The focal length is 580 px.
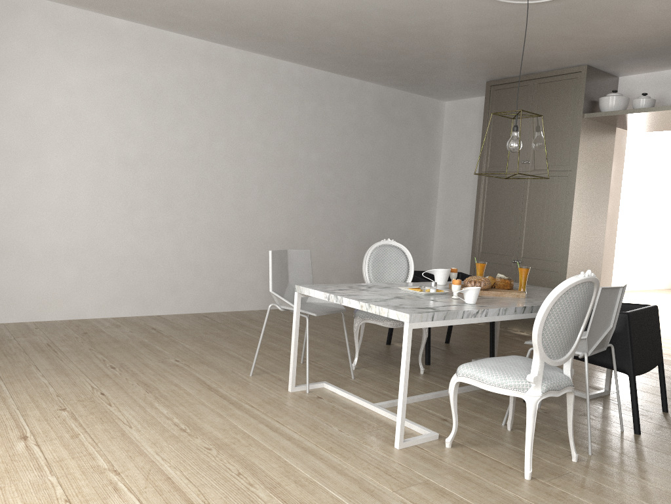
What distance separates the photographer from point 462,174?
261 inches

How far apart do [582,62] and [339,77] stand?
2279mm

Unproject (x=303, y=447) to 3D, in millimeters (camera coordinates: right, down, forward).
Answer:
(-135, 814, 2426)

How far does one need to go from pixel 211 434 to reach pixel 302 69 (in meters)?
4.03

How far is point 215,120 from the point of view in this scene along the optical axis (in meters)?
5.13

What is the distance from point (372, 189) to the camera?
6299mm

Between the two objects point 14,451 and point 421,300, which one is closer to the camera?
point 14,451

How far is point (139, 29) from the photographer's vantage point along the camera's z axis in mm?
4657

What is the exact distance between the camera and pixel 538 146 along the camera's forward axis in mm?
3412

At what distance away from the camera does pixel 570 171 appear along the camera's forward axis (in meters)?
5.02

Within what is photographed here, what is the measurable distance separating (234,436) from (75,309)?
2.66 metres

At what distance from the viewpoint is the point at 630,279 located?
10021 mm

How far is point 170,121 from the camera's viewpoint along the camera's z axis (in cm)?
488

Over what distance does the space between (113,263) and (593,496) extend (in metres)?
3.84

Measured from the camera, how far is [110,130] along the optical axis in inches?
181

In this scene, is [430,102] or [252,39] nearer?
[252,39]

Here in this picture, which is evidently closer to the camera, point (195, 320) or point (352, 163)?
point (195, 320)

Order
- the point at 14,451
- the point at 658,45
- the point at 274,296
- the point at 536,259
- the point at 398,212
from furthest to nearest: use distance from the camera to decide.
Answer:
1. the point at 398,212
2. the point at 536,259
3. the point at 658,45
4. the point at 274,296
5. the point at 14,451

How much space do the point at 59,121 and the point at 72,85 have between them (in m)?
0.29

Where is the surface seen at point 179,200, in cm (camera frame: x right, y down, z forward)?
(-134, -44, 499)

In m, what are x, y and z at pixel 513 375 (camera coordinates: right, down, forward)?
(0.72, 0.50, 2.35)

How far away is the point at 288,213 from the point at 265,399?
115 inches

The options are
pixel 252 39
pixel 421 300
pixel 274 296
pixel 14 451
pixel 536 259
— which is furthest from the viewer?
pixel 536 259
